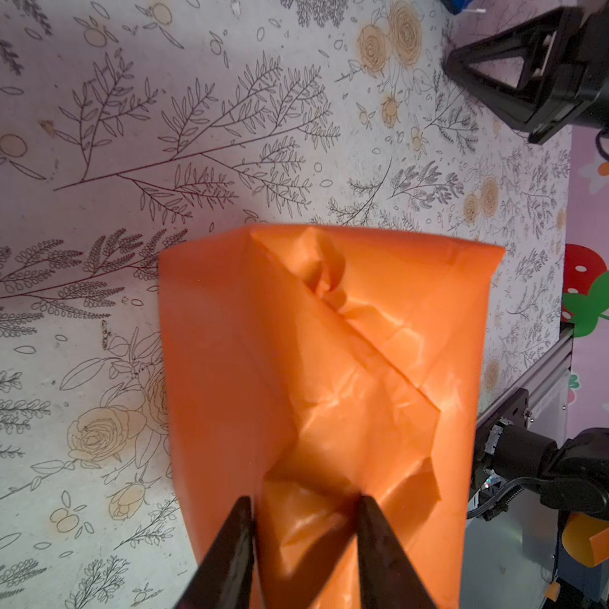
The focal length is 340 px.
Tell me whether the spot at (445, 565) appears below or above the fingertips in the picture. below
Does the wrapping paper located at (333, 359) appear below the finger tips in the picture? no
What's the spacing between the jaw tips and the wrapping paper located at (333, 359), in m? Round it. 0.05 meters
